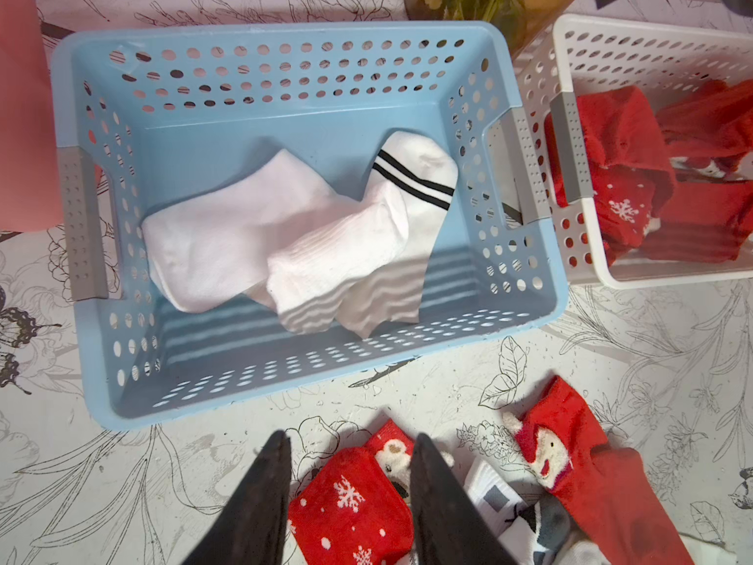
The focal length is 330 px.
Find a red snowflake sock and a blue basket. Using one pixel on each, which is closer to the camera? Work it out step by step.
Red snowflake sock: pixel (352, 507), depth ≈ 23.7 cm
Blue basket: pixel (254, 30), depth ≈ 21.0 cm
Comparison: 21.0 < 23.7
Answer: blue basket
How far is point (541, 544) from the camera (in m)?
0.257
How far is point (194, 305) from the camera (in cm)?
23.9
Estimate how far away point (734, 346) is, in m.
0.360
